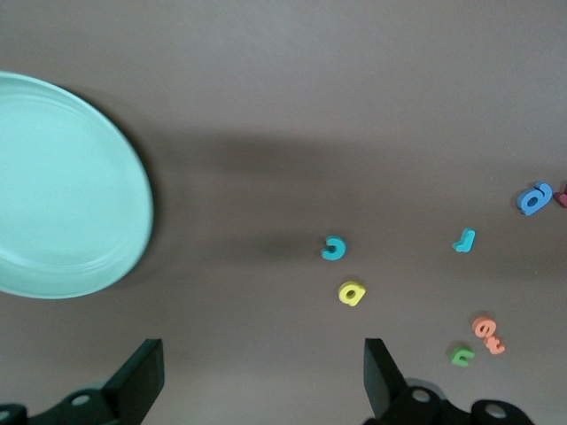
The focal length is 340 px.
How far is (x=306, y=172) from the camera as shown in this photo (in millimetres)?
322

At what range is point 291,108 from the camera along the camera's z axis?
29.9cm

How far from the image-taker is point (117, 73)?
279mm

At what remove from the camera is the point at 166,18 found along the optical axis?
0.267 meters

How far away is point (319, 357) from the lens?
406mm

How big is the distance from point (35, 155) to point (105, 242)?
9.4 centimetres

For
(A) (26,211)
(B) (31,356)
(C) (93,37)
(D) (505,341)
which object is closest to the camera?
(C) (93,37)

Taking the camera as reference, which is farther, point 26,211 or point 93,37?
point 26,211

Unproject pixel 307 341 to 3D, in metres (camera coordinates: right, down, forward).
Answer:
(0.025, 0.144, 0.396)

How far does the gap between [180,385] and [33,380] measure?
0.163 meters

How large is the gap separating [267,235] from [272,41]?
0.175 m

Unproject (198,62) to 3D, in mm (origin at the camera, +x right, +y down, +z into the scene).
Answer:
(-72, -127, 280)

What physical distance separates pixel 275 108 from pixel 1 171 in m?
0.243

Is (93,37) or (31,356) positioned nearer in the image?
(93,37)

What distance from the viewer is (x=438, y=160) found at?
327mm

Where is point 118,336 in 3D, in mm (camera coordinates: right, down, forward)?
(-184, 131, 373)

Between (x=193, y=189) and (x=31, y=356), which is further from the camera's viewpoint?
(x=31, y=356)

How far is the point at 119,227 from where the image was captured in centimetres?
31.9

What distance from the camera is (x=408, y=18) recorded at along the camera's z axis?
280 millimetres

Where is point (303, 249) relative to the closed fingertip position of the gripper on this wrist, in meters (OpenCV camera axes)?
(0.028, -0.029, 0.187)

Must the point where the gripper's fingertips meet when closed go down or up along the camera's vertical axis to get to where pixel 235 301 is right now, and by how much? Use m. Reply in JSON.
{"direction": "down", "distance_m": 0.029}

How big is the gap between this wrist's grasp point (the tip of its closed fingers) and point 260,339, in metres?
0.239

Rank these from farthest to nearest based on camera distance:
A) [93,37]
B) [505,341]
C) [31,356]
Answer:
[505,341], [31,356], [93,37]

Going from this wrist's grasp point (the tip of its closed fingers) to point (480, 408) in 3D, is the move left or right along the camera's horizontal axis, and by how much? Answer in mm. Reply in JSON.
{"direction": "right", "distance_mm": 66}

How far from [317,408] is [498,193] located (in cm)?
33.5

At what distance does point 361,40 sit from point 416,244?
0.676ft

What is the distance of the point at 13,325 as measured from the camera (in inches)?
14.09
